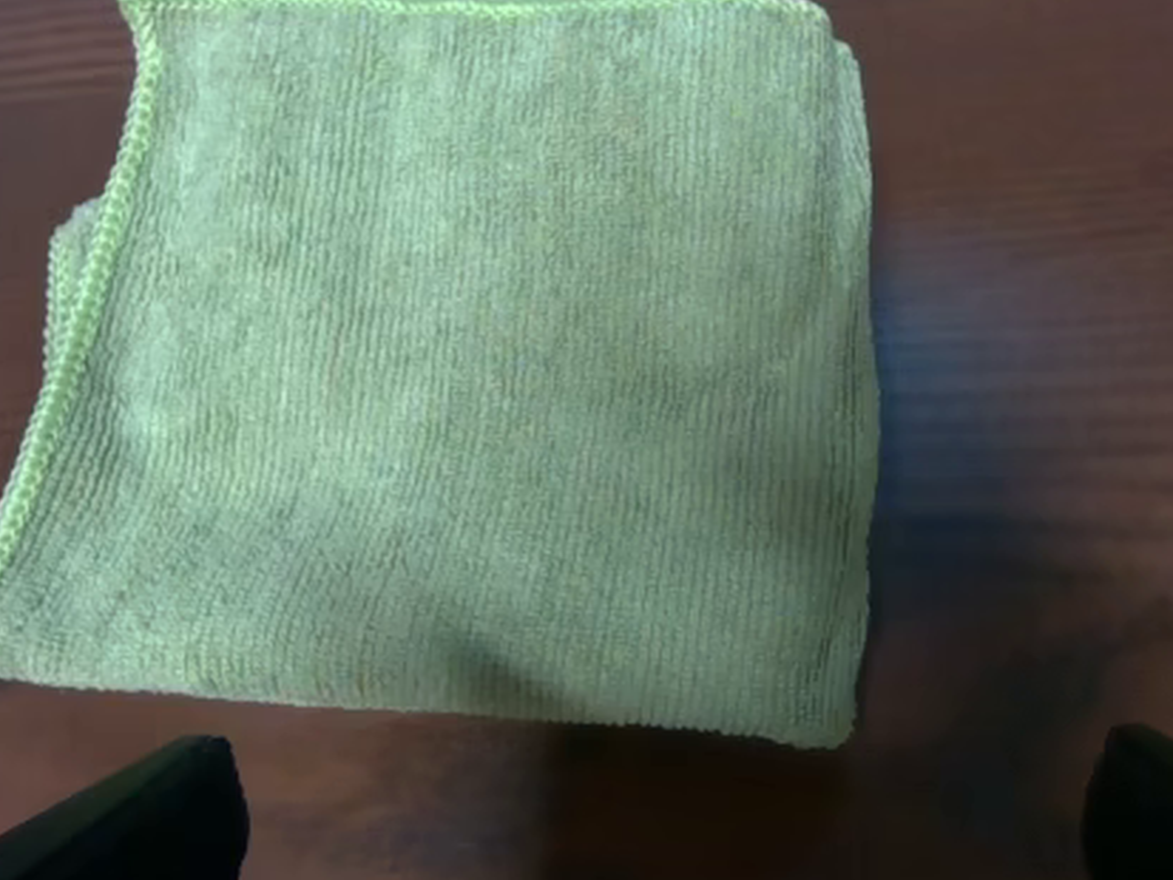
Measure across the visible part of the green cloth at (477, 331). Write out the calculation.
Real size ≈ 15.1 cm
Edge pixels: (51, 297), (869, 363)
Size in pixels = √((869 − 51)² + (363 − 297)²) = 821 px
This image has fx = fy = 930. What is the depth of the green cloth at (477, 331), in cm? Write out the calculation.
Distance from the camera = focal length × real size / size in pixels = 930 × 15.1 / 821 = 17.1 cm
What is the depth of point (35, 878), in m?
0.070
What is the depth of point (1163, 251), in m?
0.208
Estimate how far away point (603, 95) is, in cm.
15.9
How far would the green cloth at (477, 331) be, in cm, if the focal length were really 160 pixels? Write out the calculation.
Distance from the camera = focal length × real size / size in pixels = 160 × 15.1 / 821 = 2.9 cm
